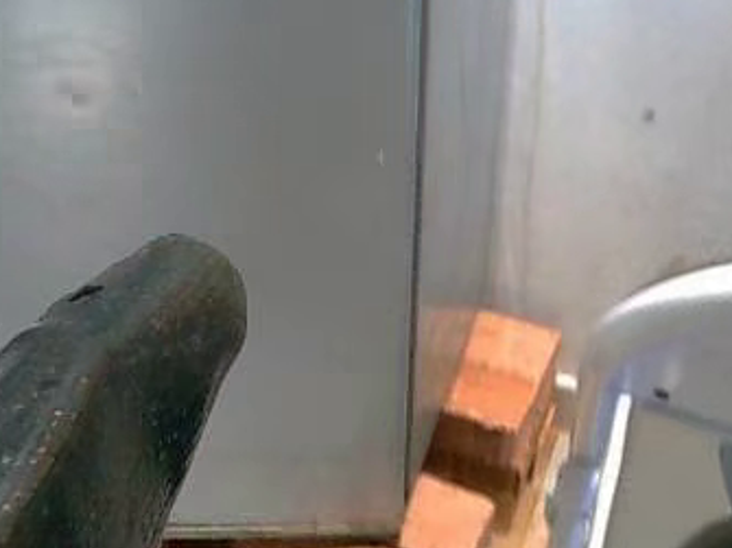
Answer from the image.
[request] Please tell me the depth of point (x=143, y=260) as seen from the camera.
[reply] Point (x=143, y=260) sits about 9.4 centimetres away.
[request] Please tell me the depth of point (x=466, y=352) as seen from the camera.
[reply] Point (x=466, y=352) sits about 104.8 centimetres away.
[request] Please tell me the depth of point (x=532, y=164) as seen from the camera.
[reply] Point (x=532, y=164) sits about 100.6 centimetres away.
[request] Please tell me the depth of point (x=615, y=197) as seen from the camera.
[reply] Point (x=615, y=197) sits about 98.5 centimetres away.
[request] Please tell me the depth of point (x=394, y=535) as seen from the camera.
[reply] Point (x=394, y=535) sits about 80.8 centimetres away.
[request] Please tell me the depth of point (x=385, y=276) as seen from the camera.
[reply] Point (x=385, y=276) sits about 64.1 centimetres away.
